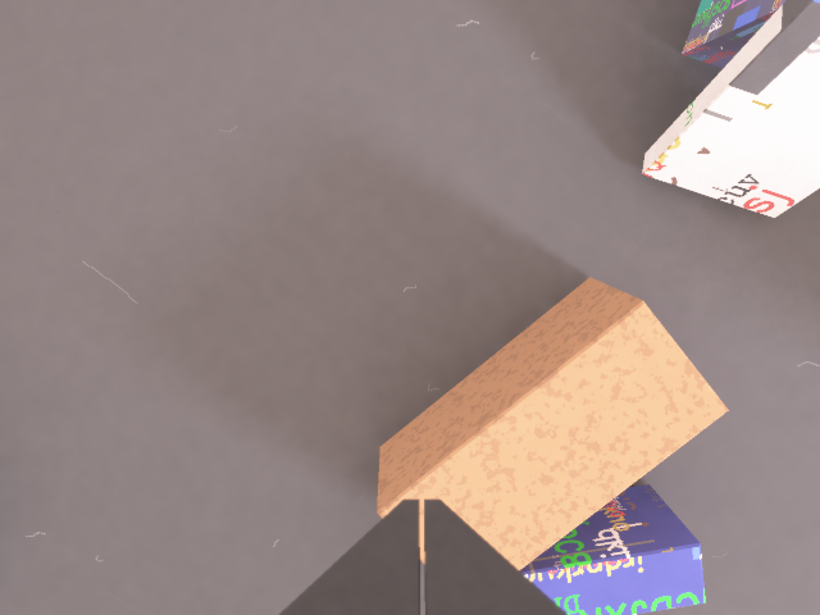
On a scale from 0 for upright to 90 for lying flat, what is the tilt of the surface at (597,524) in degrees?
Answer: 0°
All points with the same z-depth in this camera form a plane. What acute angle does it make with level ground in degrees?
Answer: 10°
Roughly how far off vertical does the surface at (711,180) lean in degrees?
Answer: 31°
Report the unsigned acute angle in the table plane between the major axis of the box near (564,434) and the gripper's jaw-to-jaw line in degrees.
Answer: 39°
